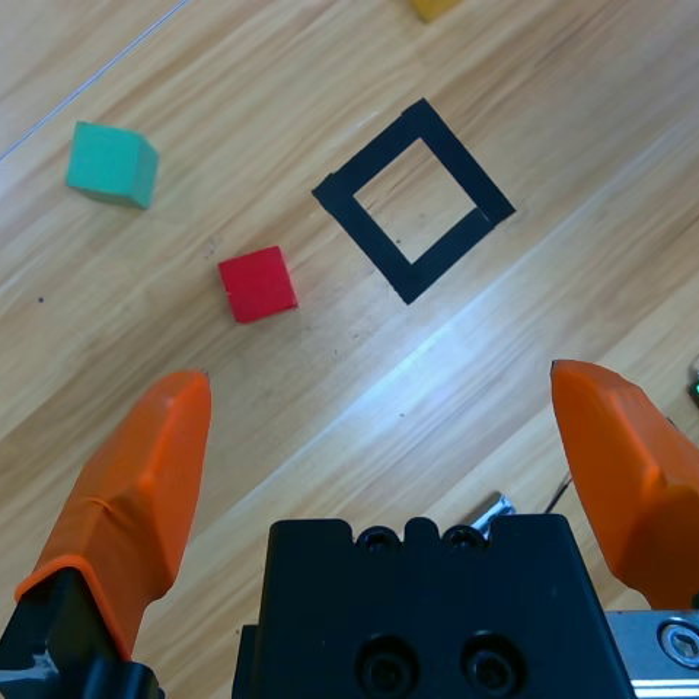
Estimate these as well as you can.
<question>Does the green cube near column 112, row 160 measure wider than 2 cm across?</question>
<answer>yes</answer>
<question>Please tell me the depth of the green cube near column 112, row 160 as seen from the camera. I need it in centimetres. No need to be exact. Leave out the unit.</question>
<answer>35</answer>
